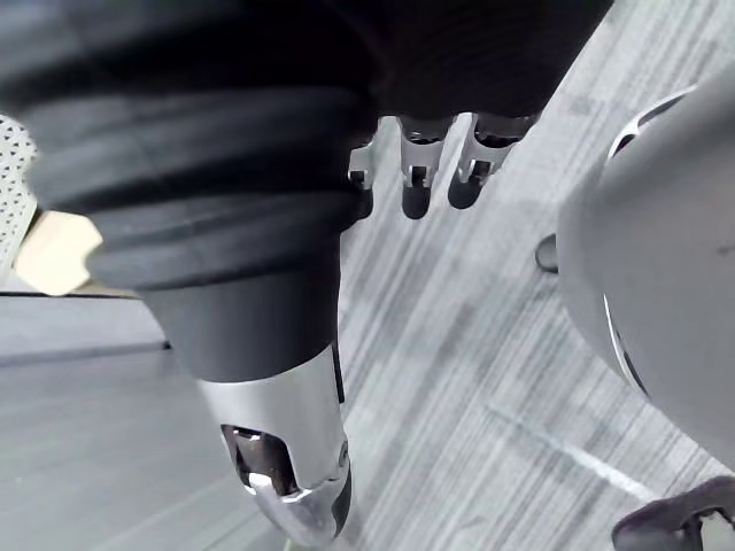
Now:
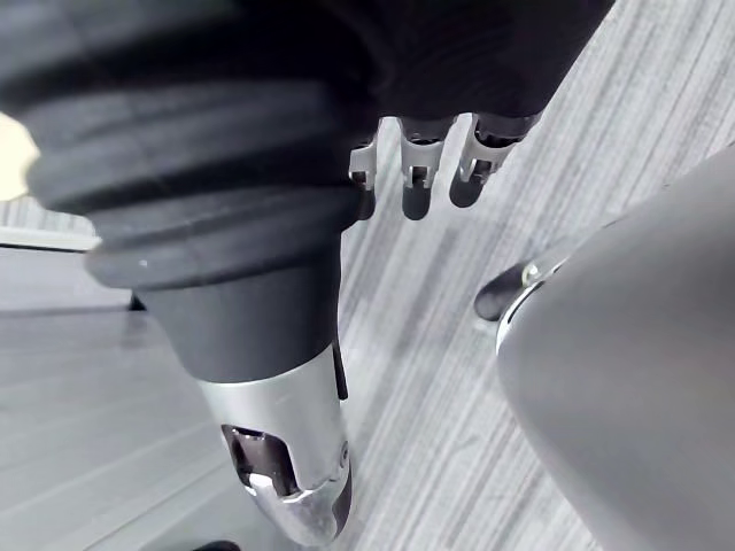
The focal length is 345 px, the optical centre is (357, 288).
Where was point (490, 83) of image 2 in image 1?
on the gripper
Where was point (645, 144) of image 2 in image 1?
hidden
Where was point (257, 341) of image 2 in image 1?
on the gripper
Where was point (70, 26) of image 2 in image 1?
on the gripper
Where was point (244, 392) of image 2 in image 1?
on the gripper
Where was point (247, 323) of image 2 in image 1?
on the gripper
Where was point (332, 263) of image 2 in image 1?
on the gripper
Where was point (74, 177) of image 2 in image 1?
on the gripper
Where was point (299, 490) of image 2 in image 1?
on the gripper
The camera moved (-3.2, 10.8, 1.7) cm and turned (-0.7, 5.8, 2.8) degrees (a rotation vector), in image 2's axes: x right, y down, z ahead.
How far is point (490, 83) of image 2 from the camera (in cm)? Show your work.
Same point in image 1: it moves with the camera, so can't triangulate
Estimated depth ≈ 7.3 cm
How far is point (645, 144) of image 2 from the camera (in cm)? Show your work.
Same point in image 1: hidden, so can't triangulate
Estimated depth ≈ 46.9 cm
